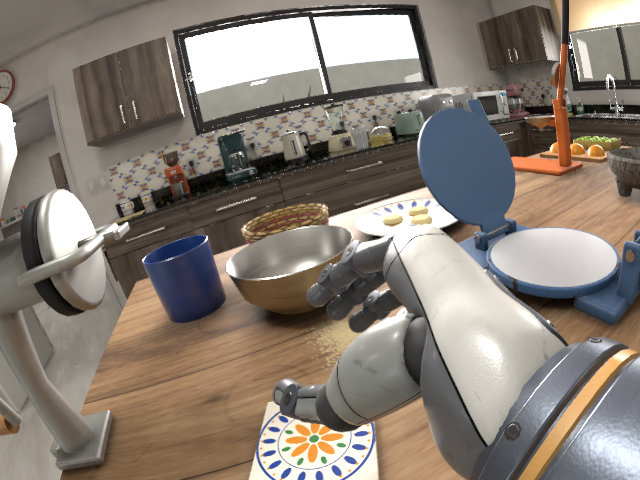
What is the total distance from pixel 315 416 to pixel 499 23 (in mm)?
3915

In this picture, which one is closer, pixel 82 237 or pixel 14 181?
pixel 82 237

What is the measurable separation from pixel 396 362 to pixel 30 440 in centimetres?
237.6

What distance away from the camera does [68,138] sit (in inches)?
76.94

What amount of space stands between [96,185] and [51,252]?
2.51m

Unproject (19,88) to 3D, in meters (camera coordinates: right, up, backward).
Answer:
(-2.399, 1.209, -1.675)

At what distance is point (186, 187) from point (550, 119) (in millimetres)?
2127

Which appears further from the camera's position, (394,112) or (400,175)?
(394,112)

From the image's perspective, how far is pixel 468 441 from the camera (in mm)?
61

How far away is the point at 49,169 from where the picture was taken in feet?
14.22

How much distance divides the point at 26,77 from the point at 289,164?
7.667 ft

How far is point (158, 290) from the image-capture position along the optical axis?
1.592ft

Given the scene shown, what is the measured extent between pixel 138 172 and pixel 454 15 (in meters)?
3.42

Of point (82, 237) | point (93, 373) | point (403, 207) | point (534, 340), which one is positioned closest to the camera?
point (534, 340)

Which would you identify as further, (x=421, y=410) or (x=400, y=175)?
(x=400, y=175)

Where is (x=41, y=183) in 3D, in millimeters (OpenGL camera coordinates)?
(-4882, 990, -4326)

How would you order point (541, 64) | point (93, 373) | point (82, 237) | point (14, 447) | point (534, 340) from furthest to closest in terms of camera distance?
point (541, 64) > point (93, 373) > point (14, 447) > point (82, 237) > point (534, 340)

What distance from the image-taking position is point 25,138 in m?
3.71

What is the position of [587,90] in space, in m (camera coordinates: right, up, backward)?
(2.637, 1.474, -2.287)

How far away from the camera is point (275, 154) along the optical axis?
8.319 ft

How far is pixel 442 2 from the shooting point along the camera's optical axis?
269.3 centimetres

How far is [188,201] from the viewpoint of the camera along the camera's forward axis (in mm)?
1835

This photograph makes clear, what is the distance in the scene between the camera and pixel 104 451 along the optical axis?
0.24m
